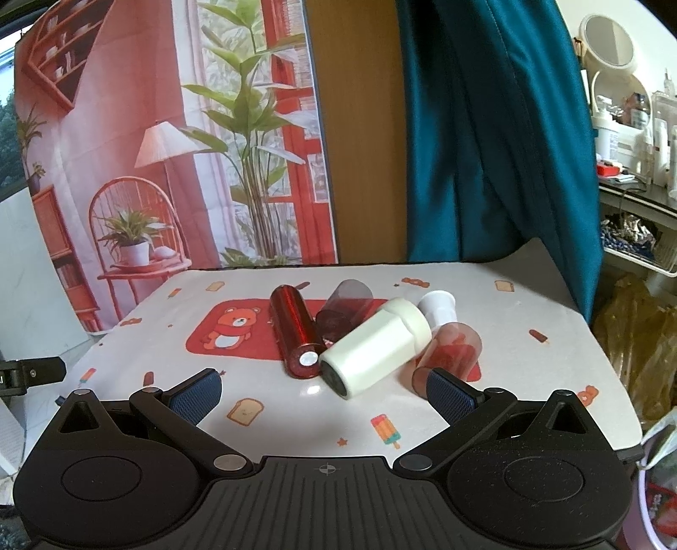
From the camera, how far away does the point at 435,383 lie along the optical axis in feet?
0.394

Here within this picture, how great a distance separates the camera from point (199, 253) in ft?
3.168

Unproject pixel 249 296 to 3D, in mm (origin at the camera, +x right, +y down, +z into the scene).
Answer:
(-157, 2, 645)

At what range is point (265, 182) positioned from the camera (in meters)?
0.843

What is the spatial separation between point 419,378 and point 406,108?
481 mm

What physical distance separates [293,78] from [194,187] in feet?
1.396

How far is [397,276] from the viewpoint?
636mm

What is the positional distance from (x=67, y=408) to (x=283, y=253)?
2.960 ft

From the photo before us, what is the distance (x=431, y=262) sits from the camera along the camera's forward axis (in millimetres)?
682

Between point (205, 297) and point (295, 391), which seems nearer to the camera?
point (295, 391)

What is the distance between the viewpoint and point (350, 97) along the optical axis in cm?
62.8

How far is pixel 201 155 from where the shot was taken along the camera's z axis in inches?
31.44

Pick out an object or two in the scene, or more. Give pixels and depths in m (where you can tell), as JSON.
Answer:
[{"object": "teal curtain", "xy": [487, 147], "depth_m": 0.447}, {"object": "white lid", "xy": [414, 320], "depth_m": 0.377}, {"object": "cluttered shelf", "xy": [634, 169]}, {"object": "white tablecloth", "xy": [487, 322], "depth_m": 0.462}, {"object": "pinkish clear tumbler", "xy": [451, 356]}, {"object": "dark clear tumbler", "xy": [345, 309]}]

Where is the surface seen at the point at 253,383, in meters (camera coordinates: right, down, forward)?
(-0.101, 0.123, 0.423)

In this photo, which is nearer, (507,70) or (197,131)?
(507,70)

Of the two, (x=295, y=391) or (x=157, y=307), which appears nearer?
(x=295, y=391)

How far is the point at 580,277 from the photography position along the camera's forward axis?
1.307 feet

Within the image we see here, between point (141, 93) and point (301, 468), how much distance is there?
1.049m
